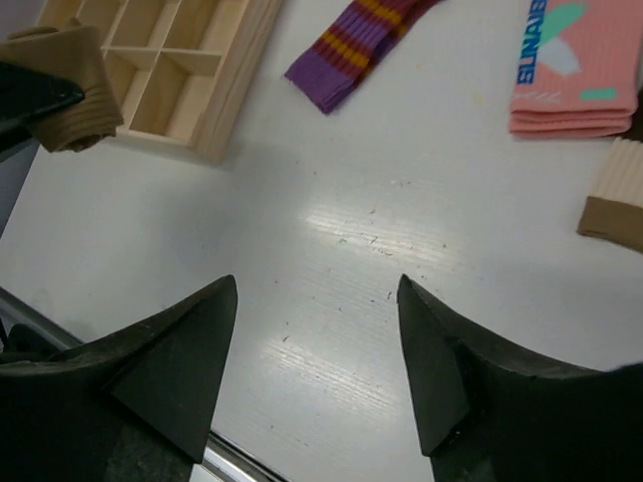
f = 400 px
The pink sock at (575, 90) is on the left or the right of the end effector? right
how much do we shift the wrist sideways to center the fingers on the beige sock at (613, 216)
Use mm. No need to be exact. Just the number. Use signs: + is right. 205
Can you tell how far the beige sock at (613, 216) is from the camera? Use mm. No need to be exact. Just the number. 277
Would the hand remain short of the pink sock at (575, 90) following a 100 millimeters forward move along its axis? yes
